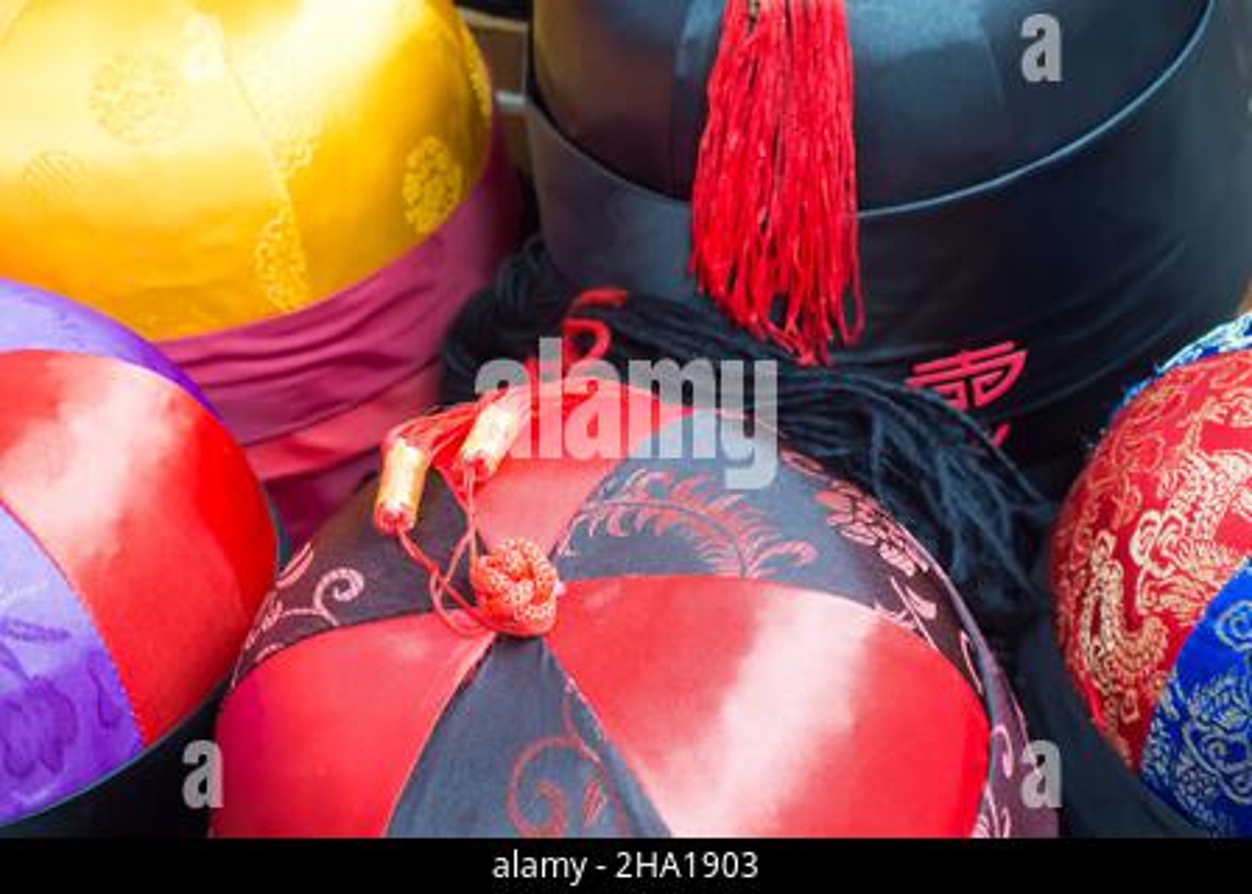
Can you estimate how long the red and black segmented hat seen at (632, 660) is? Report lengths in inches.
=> 6.5 in.
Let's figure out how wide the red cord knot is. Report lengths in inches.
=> 0.8 in.
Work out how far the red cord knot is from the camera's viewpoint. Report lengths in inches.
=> 21.6 in.
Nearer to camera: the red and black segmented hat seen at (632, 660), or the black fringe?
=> The red and black segmented hat.
